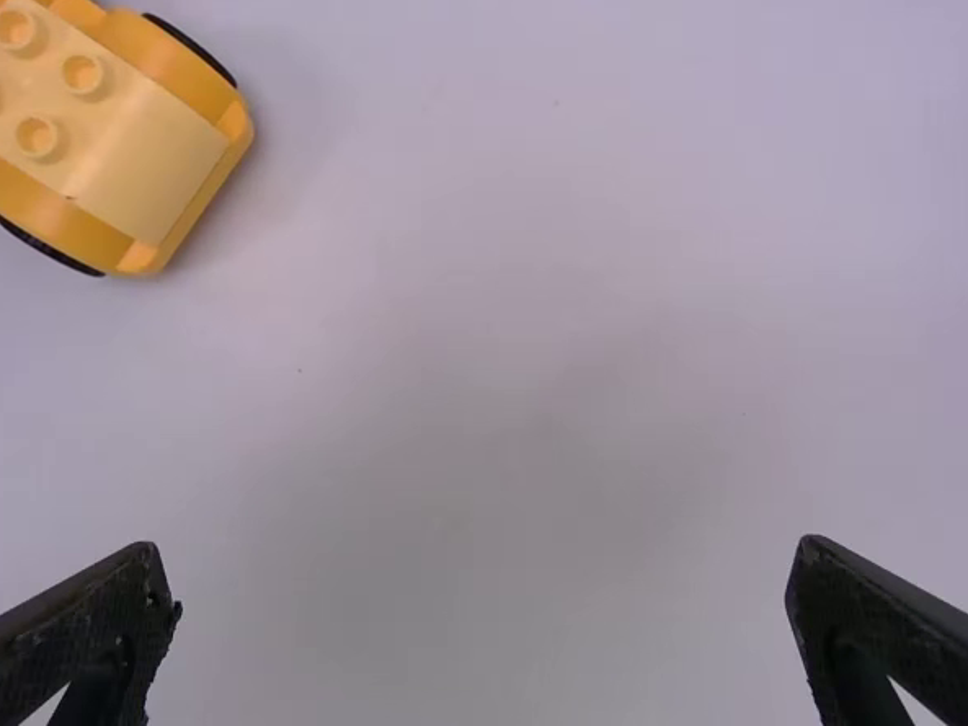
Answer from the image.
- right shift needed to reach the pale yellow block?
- no
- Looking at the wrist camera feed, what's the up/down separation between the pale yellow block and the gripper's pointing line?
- up: 6.1 centimetres
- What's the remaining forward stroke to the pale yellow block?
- 7.2 centimetres
